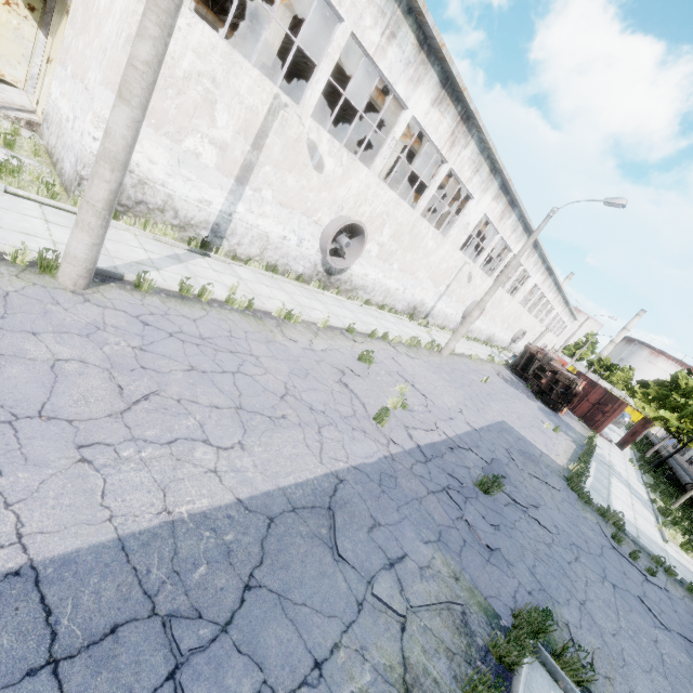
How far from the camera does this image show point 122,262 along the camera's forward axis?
25.7 ft

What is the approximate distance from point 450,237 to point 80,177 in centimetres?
1792

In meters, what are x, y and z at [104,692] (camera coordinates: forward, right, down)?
(2.40, -1.68, 2.40)

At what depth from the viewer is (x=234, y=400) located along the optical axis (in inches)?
232

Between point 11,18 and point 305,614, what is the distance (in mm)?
23441

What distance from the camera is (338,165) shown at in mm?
13062

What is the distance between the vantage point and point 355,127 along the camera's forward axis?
30547 millimetres

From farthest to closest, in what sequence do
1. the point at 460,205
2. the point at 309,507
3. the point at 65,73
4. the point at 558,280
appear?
the point at 558,280
the point at 460,205
the point at 65,73
the point at 309,507

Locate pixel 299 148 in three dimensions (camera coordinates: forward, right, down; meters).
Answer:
(11.75, -1.60, -6.70)

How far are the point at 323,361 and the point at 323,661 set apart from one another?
663cm

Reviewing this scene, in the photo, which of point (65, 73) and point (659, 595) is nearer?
point (659, 595)

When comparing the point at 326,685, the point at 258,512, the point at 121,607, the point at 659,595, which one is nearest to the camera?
the point at 121,607

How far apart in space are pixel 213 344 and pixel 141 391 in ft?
7.45

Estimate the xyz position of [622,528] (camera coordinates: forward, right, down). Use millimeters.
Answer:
(10945, 8705, 5763)

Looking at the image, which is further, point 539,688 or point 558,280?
point 558,280

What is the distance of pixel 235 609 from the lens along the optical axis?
3.27 m

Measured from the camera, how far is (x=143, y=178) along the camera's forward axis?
9.55 m

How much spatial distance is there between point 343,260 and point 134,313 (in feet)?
35.1

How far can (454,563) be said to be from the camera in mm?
5480

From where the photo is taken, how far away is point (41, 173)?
891 cm

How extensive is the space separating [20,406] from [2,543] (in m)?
1.58

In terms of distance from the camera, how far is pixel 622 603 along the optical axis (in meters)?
7.30

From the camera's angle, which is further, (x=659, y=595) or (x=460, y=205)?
(x=460, y=205)
